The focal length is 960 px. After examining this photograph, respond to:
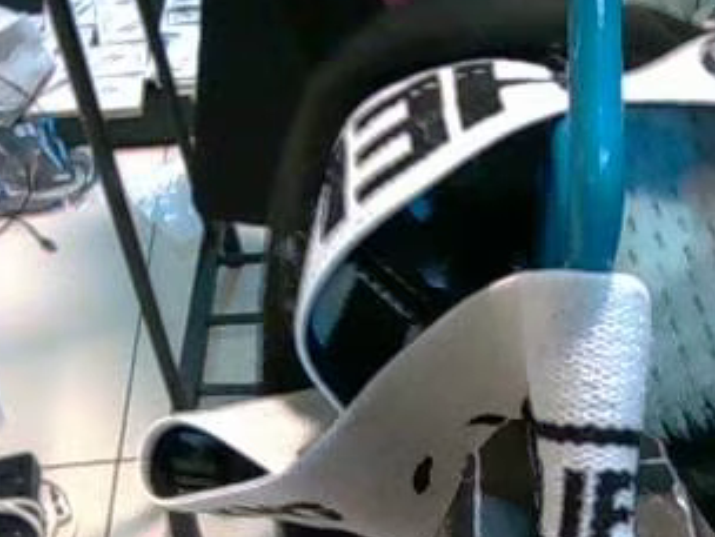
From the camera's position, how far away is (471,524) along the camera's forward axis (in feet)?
0.25

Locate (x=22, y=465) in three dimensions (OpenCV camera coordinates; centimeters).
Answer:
(-36.9, 22.1, 111.5)

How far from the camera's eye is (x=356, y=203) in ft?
0.41

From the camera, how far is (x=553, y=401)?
0.07 meters

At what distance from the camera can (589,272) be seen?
3.04 inches

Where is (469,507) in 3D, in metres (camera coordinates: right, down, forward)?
(0.009, 0.020, 0.077)

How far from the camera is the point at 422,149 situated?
0.401 ft

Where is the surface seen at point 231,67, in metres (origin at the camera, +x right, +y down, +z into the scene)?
(-0.079, -0.130, 0.646)

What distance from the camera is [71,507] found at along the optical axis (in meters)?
1.10

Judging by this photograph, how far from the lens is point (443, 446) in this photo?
11.4cm

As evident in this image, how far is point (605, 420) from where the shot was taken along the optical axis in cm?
7.1

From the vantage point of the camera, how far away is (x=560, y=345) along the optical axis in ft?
0.24
